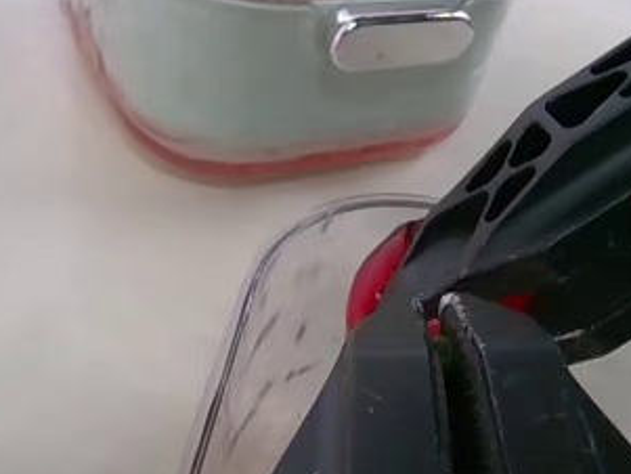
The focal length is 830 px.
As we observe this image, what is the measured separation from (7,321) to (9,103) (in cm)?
10.3

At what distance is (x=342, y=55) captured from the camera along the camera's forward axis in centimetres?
25.0

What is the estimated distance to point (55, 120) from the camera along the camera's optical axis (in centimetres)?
29.5

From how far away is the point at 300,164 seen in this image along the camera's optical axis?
11.63 inches

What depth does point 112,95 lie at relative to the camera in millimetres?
289

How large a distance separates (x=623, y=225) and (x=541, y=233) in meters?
0.01

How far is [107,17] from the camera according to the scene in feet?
0.88

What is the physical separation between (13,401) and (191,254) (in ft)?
0.24

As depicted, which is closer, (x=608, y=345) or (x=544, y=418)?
(x=544, y=418)

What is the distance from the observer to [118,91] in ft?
0.91

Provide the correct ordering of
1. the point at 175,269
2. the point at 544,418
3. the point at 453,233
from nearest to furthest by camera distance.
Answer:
the point at 544,418
the point at 453,233
the point at 175,269

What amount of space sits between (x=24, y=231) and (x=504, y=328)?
204 mm

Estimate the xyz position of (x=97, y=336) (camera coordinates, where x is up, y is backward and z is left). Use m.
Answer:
(-0.027, -0.228, 0.059)

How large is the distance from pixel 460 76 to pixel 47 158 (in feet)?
0.47

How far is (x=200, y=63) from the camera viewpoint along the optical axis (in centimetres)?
24.8

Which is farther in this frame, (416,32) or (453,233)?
(416,32)

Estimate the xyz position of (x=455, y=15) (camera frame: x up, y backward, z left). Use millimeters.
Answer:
(70, -261, -45)

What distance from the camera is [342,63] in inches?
9.94

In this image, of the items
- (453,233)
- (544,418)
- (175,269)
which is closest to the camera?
(544,418)

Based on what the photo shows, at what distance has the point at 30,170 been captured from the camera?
0.27 m

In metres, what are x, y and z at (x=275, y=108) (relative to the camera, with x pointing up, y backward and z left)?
(0.041, -0.263, 0.012)

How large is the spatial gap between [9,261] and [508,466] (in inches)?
8.23
